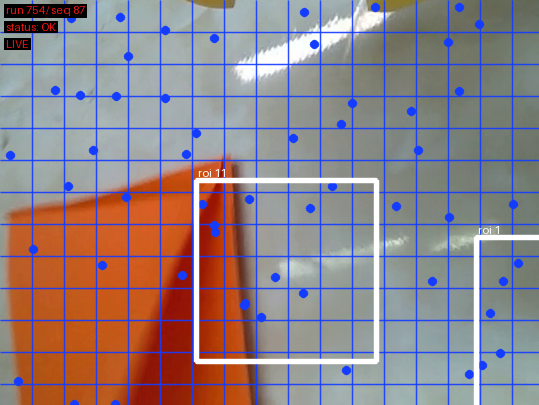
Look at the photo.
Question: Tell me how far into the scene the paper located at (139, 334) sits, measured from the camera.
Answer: 151 mm

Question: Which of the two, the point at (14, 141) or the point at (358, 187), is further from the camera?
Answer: the point at (14, 141)

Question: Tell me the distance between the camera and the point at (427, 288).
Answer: 109 mm

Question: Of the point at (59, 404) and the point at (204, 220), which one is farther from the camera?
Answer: the point at (59, 404)

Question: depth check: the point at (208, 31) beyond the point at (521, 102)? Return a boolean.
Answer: true

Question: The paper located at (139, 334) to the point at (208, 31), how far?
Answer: 87 mm

